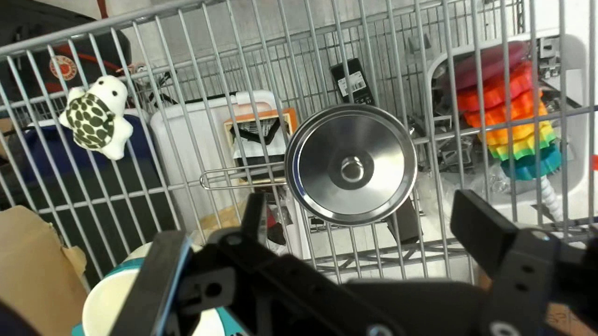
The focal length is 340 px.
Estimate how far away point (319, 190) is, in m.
0.291
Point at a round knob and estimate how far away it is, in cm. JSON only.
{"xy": [352, 169], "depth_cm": 28.1}
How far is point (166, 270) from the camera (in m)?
0.097
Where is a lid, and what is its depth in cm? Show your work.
Location: (351, 140)
Opposite edges: (284, 165), (416, 165)
Span in the image = 416 - 284 = 132 px
Real span ≈ 10.8 cm
Distance from the camera = focal length × real span / span in the image = 340 × 10.8 / 132 = 27.8 cm
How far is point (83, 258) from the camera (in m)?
0.362
